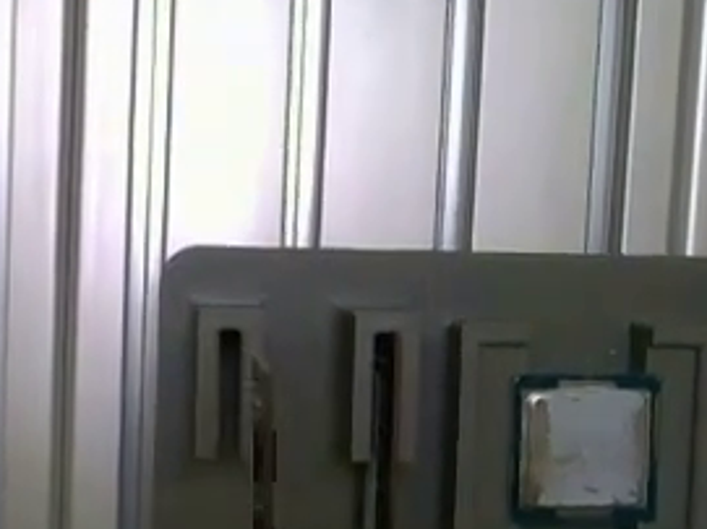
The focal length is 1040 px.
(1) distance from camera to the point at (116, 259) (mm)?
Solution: 257mm
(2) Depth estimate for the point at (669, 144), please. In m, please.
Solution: 0.283m
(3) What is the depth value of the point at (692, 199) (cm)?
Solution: 28.3cm
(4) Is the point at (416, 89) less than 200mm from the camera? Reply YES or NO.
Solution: NO
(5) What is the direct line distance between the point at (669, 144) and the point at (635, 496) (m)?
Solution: 0.091m
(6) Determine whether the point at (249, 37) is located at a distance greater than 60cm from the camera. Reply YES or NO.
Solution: NO
